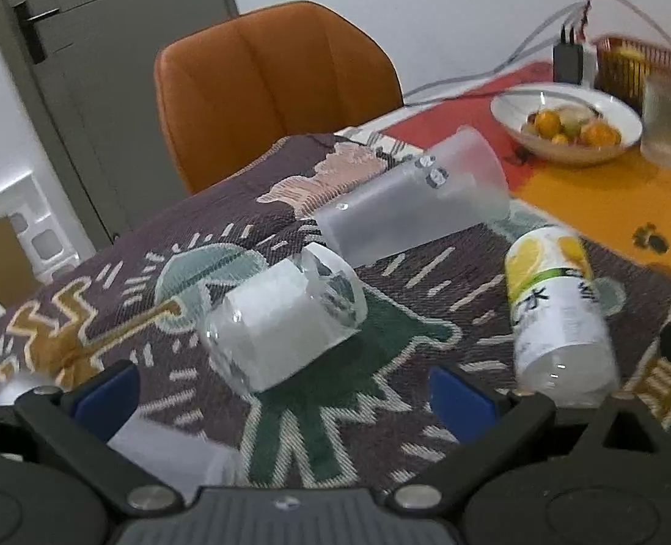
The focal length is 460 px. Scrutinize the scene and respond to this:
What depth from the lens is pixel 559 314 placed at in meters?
0.233

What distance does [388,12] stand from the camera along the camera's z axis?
102.2 centimetres

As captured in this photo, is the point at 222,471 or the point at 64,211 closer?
the point at 222,471

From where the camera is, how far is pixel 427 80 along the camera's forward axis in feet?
3.515

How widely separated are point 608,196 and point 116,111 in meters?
1.528

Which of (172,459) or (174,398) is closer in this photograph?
(172,459)

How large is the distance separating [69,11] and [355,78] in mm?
1074

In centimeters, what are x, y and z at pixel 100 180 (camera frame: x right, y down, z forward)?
(-84.7, -33.3, 147.1)

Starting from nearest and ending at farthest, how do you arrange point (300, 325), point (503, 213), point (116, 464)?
point (116, 464) < point (300, 325) < point (503, 213)

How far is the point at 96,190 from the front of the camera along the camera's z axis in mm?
1478

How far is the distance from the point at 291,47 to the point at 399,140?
35.2cm

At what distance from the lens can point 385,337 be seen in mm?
319

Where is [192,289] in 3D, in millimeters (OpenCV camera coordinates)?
(-125, 16, 386)

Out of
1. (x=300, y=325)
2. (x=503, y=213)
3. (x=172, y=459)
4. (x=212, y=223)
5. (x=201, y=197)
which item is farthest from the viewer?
(x=201, y=197)

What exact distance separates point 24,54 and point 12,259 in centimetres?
72.1

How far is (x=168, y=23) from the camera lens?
1.370 metres

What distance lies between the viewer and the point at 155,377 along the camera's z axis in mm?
318

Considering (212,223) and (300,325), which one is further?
(212,223)

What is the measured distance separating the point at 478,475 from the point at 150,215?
177.0 cm

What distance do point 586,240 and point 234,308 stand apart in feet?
0.902

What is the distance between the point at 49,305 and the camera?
0.403 metres

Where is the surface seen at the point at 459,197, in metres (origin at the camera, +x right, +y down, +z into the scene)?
(0.097, -0.058, 0.343)

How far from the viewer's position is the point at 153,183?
5.281 ft
